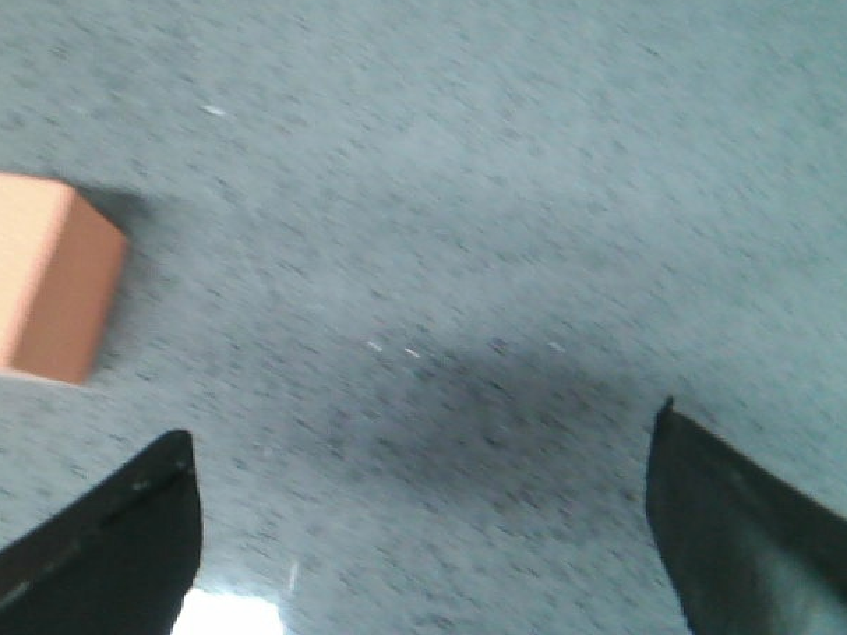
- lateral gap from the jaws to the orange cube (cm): left by 12
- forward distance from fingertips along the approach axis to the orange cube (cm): 9
